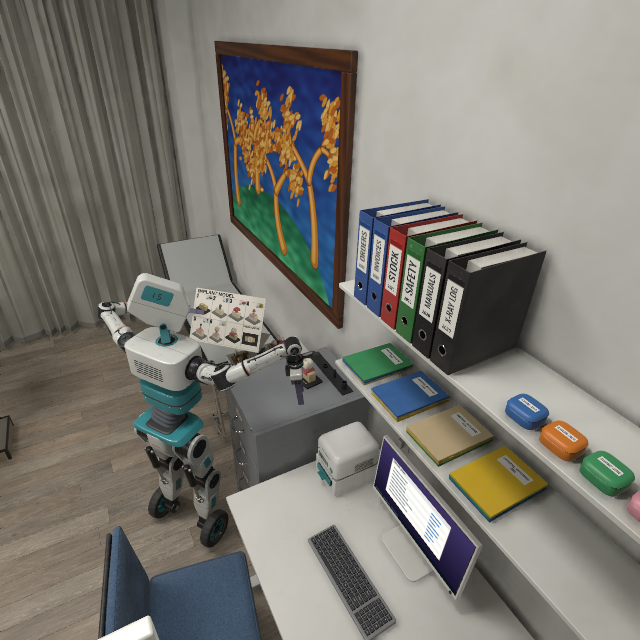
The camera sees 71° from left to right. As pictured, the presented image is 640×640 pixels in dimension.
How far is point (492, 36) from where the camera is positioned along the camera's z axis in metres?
1.205

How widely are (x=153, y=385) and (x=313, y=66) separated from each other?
1644 mm

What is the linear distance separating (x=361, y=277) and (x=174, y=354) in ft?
3.213

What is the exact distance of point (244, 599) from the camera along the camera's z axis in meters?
1.956

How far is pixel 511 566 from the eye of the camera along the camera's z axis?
5.417ft

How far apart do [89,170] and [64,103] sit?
1.731 feet

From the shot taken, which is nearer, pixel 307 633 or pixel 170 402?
pixel 307 633

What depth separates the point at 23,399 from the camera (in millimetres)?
3644

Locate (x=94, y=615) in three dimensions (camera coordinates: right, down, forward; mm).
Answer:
(-1161, 1521, 2310)

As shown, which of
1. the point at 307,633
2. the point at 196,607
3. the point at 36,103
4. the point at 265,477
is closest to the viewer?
the point at 307,633

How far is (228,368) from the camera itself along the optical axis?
1751 millimetres

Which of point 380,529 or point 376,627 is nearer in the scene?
point 376,627

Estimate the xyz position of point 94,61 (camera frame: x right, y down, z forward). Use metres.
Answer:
(-1.780, -2.041, 3.545)

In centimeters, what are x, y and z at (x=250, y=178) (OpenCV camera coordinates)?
(-48.0, -97.7, 309.9)

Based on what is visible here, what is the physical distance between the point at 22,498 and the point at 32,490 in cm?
6.8

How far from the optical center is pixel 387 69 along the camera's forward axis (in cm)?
161.0

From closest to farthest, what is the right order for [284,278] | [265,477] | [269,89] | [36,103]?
[265,477] → [269,89] → [284,278] → [36,103]

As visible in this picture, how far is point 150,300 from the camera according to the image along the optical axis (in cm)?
194.6

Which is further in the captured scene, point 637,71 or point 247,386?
point 247,386

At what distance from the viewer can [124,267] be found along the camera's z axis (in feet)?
14.508

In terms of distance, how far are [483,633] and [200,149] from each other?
3.886 metres

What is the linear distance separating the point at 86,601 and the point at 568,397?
2567 mm

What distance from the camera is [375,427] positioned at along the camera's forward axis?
2356mm
